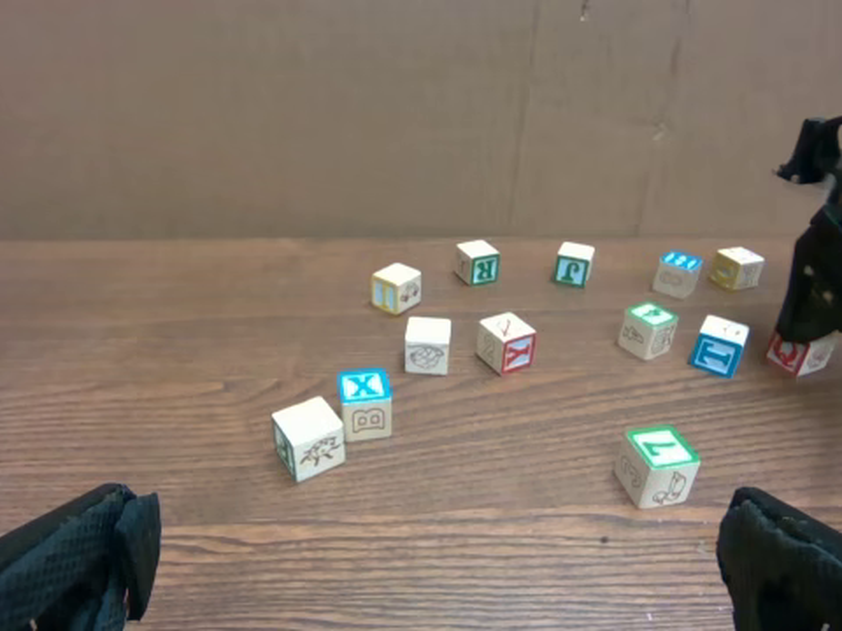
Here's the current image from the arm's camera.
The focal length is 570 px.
The pale cube at (649, 326): how far in front of the fingers, along the direction the hand points? Use cm.
30.1cm
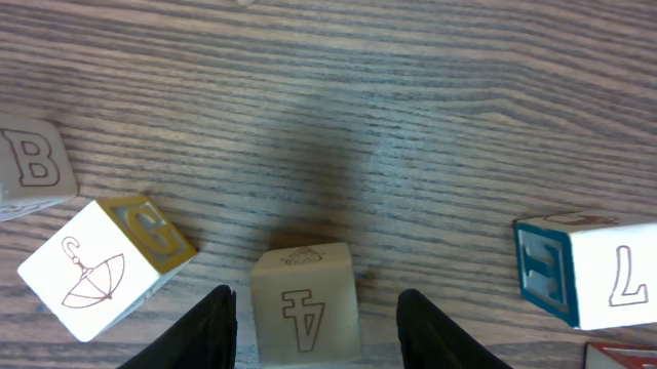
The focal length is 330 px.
The pale cube at (37, 177): how far in front of the fingers, along the direction the hand points? Use cm.
2.6cm
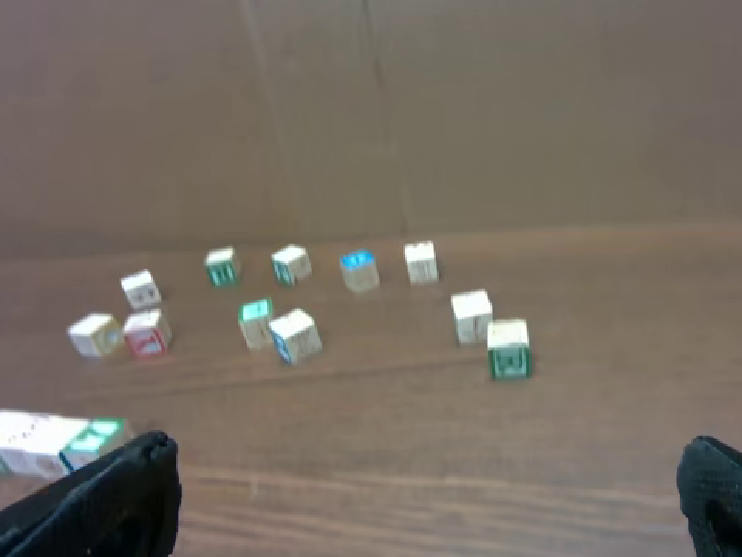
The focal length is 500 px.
The green-topped cube at (509, 347): how far in front of the fingers, along the direction the hand points? Use cm.
24.0cm
